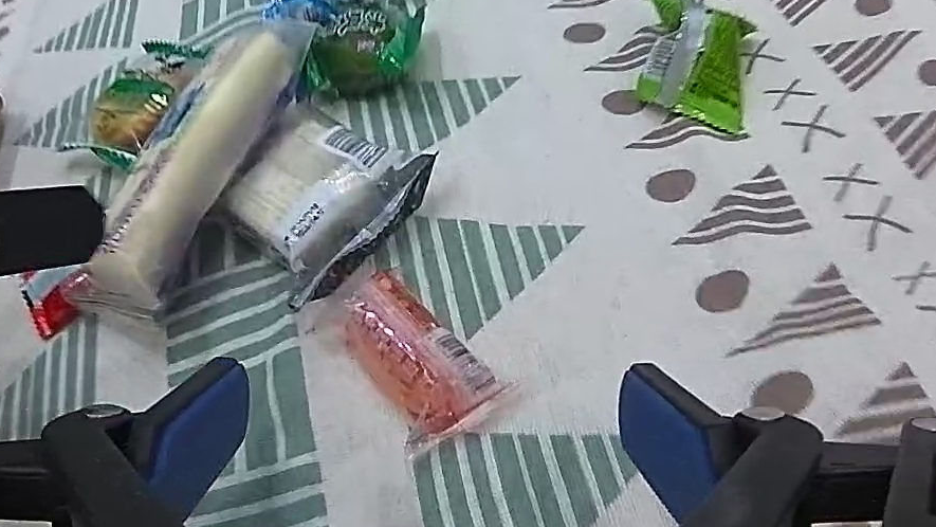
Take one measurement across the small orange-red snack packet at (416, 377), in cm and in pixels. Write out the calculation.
Physical span ≈ 5.4 cm
Edges: (344, 306), (468, 428)
Span in pixels = √((468 − 344)² + (428 − 306)²) = 174 px
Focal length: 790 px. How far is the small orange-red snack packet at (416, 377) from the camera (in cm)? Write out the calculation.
Distance = focal length × physical span / span in pixels = 790 × 5.4 / 174 = 24.5 cm
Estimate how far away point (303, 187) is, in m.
0.27
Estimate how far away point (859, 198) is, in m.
0.24
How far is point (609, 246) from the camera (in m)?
0.26
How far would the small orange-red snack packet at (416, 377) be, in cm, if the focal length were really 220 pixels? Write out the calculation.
Distance = focal length × physical span / span in pixels = 220 × 5.4 / 174 = 6.8 cm
